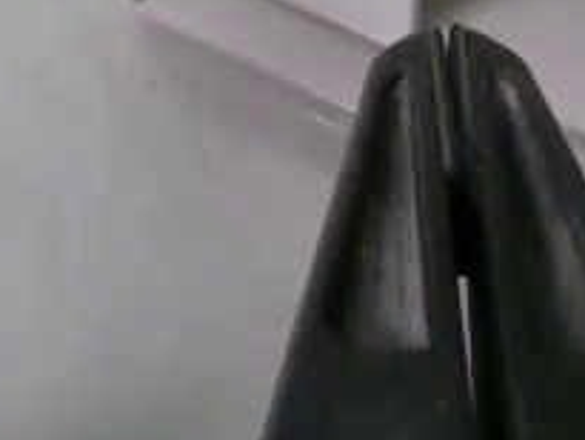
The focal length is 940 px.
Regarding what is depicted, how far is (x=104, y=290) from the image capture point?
2.801ft

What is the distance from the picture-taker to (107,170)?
0.903 m

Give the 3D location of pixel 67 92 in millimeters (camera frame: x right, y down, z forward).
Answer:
(-222, -128, 938)

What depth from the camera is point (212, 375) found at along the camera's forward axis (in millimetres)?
809

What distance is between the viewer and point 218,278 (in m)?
0.841

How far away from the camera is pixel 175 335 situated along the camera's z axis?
2.714 ft

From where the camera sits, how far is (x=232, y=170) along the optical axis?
0.868 m

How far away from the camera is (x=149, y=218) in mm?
876

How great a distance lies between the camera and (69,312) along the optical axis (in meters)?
0.852

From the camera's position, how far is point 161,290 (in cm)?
84.5

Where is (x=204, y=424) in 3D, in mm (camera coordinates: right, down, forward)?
(-71, 164, 796)
